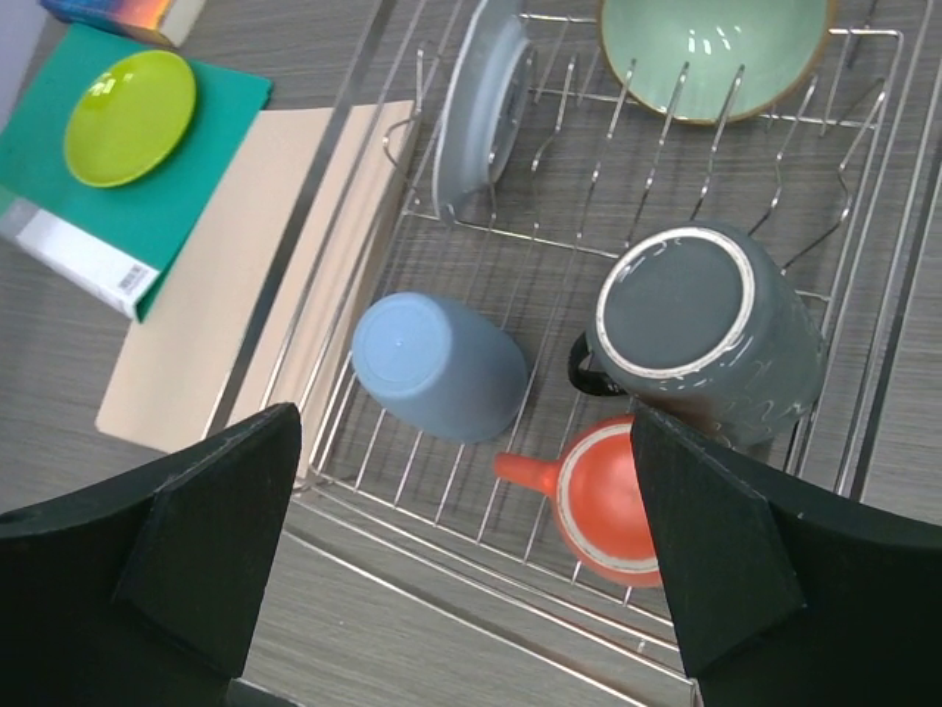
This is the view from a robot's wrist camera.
The horizontal direction the dark mug at (x=701, y=330) must move in the image to reach the white plate at (x=489, y=87) is left.
Vertical direction in the photo, the light blue cup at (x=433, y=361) to the orange handled mug at (x=590, y=485): down.
Measured against the light blue cup, the orange handled mug at (x=590, y=485) falls to the right in the image.
In distance from the camera, the light blue cup compared with the rack at (x=604, y=170) is closer.
the depth move for the rack at (x=604, y=170) to reach the dark mug at (x=701, y=330), relative to the camera, is closer
From the camera's view, relative to the rack at (x=604, y=170), the light blue cup is on the left.
The dark mug at (x=701, y=330) is the target; the vertical direction the white plate at (x=489, y=87) needs to travel in the image is down.
